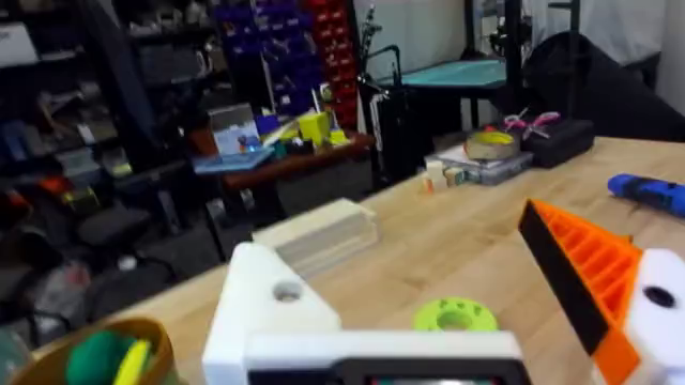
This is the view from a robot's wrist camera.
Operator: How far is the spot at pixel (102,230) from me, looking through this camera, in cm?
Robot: 219.7 cm
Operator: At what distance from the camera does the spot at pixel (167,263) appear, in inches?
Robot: 99.6 in
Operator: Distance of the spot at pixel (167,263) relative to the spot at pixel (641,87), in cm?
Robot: 273.9 cm
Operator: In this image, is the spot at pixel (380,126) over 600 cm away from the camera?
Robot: no
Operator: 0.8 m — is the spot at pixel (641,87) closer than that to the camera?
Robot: no
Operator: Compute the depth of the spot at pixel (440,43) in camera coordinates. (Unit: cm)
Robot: 321.6 cm
